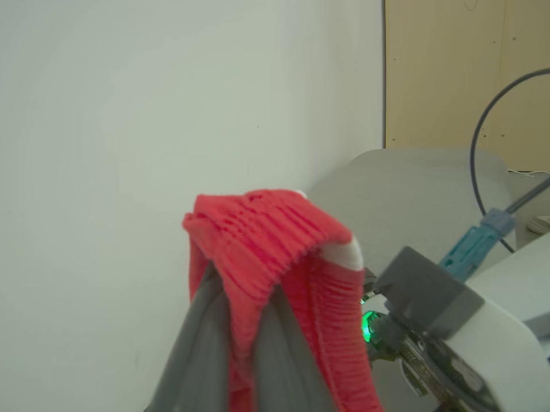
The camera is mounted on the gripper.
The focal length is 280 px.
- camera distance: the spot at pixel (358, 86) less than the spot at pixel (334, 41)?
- no
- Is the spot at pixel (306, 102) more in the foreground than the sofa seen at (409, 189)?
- no
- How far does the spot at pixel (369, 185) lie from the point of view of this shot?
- approximately 98.0 cm
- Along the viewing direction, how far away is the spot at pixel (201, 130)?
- approximately 65.0 cm
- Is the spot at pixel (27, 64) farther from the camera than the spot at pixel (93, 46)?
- no
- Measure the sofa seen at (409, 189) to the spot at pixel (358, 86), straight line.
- approximately 86.7 cm
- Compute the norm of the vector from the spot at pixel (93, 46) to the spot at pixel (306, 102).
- approximately 77.3 cm
